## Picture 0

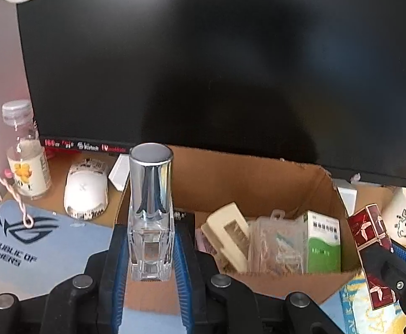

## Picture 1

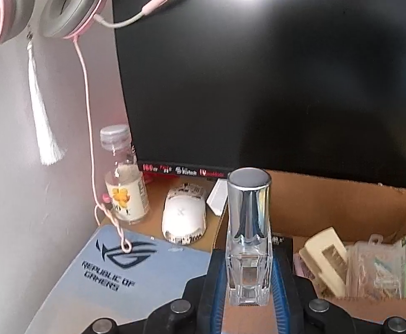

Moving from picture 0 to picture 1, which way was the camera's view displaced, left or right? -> left
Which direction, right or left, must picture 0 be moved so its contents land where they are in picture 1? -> right
